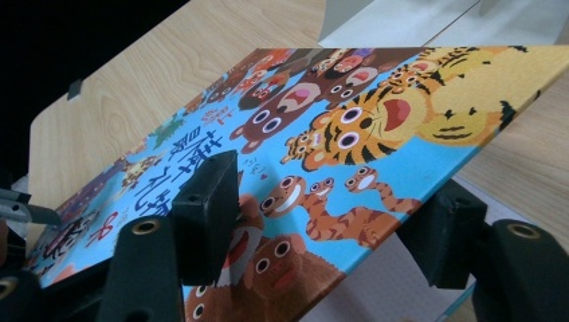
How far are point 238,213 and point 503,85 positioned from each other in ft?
0.285

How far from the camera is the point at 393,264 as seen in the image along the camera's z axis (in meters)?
0.150

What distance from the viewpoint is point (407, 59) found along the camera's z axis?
118 mm

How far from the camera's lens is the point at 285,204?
0.296 feet

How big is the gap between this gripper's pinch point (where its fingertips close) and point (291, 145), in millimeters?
17

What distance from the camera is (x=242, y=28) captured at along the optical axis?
0.359 metres

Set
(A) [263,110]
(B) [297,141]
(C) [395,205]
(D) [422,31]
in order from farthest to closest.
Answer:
(D) [422,31]
(A) [263,110]
(B) [297,141]
(C) [395,205]

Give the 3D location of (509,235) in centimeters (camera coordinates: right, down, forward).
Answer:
(4.8, 1.6, 6.2)

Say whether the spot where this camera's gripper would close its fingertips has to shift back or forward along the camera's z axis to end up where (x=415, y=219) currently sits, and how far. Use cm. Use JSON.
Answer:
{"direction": "back", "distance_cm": 3.0}

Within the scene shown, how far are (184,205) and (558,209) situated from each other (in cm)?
17.4

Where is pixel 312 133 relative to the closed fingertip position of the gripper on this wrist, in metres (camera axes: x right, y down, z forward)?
(0.002, -0.018, 0.006)

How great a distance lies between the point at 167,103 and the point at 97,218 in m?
0.153

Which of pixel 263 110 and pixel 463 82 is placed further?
pixel 263 110

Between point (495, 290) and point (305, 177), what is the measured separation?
55mm

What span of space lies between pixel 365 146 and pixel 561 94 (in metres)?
0.166

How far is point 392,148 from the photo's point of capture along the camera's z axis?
8.3 centimetres

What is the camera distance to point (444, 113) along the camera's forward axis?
0.266ft

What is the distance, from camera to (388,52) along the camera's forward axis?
139 mm

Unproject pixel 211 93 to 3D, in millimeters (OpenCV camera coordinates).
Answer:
(-68, -63, 273)

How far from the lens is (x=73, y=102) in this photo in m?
0.425

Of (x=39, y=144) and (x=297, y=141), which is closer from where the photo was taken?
(x=297, y=141)

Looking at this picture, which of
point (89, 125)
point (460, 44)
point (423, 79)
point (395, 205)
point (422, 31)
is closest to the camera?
point (395, 205)

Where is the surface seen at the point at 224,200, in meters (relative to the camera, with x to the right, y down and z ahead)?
(-0.017, 0.012, 0.086)

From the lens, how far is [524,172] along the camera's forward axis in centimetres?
15.6

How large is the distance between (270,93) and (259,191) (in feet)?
0.343

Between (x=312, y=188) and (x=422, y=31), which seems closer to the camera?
(x=312, y=188)

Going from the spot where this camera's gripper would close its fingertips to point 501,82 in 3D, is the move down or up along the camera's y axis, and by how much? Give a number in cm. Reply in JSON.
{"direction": "up", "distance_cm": 2.8}
